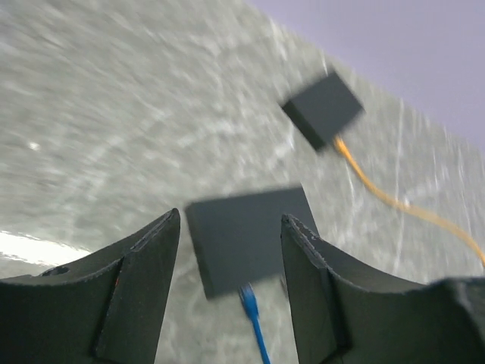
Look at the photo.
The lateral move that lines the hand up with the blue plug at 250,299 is 14 millimetres right.
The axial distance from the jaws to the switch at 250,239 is 80 millimetres.
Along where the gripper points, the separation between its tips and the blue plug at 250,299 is 23 millimetres.
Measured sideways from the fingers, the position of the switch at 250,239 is 15 millimetres right.
